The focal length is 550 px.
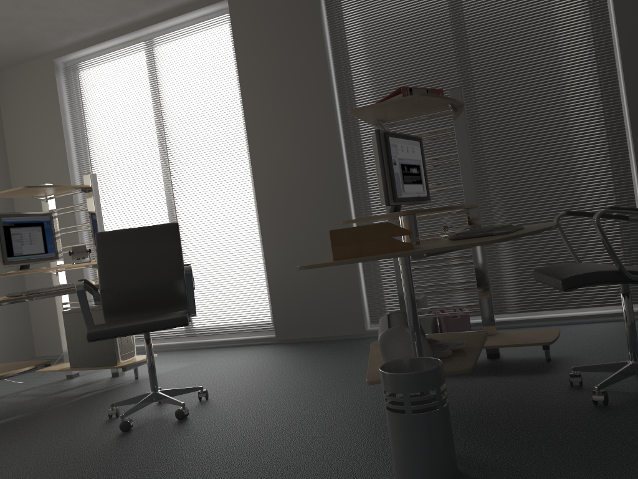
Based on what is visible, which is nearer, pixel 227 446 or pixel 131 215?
pixel 227 446

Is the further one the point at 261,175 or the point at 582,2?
the point at 261,175

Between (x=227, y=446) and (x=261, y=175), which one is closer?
(x=227, y=446)

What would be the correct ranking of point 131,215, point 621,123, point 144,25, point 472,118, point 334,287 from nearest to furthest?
point 621,123, point 472,118, point 334,287, point 144,25, point 131,215

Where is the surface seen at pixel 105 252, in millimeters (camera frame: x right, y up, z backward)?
(-1249, -78, -3235)

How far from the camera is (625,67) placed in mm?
3590

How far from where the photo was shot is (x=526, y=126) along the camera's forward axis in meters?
3.90

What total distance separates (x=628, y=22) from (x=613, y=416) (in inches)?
106

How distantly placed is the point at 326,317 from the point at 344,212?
86 centimetres

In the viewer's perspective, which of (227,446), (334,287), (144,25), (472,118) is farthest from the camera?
(144,25)

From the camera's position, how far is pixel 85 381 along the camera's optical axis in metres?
4.21

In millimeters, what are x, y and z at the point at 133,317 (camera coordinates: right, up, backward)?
(-1075, -450, -3205)

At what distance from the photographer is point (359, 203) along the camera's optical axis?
4389 millimetres

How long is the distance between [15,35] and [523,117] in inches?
172

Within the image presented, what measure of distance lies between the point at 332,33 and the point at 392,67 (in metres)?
0.58

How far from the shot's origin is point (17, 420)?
3313 millimetres

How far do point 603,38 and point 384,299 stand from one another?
2.37 meters

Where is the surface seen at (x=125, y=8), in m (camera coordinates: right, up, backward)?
(-1.64, 1.96, -4.69)

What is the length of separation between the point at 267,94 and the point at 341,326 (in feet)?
6.53

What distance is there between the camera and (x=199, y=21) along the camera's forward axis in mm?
4934

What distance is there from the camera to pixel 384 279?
4.35 metres

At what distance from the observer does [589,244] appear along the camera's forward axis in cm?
379

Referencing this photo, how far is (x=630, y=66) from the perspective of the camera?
3.58m
